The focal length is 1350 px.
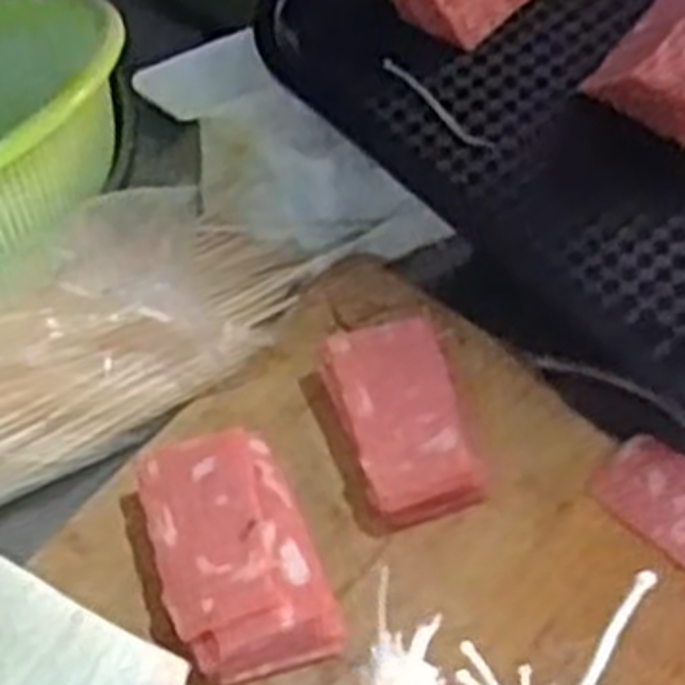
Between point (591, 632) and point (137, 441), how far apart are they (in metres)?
0.196

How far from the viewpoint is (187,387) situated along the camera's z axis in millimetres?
556

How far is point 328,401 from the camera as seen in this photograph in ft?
1.788

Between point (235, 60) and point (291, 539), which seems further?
point (235, 60)

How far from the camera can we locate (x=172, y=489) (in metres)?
0.503

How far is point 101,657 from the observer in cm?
43.4

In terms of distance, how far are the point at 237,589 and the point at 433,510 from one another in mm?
84

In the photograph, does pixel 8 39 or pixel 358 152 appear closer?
pixel 358 152

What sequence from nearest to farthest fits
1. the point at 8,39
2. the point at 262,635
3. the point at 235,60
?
the point at 262,635
the point at 235,60
the point at 8,39

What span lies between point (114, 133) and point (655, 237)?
26.7 cm

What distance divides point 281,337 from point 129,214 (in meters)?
0.082

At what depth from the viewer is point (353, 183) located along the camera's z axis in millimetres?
620

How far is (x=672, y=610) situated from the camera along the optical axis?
50.9 centimetres

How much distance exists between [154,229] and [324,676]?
183 mm

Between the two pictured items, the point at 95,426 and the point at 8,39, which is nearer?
the point at 95,426

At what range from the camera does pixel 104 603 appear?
0.508m

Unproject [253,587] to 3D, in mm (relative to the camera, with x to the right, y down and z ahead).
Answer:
(-32, 88, 481)

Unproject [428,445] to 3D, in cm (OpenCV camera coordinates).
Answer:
(3.3, 4.0, 53.0)

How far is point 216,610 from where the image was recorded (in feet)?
1.557

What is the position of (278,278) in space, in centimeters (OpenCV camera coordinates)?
(-2.9, -2.8, 59.9)

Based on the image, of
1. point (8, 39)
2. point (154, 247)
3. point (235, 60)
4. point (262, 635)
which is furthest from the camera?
point (8, 39)

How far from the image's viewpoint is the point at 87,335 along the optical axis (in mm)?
527

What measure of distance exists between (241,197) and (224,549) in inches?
7.99
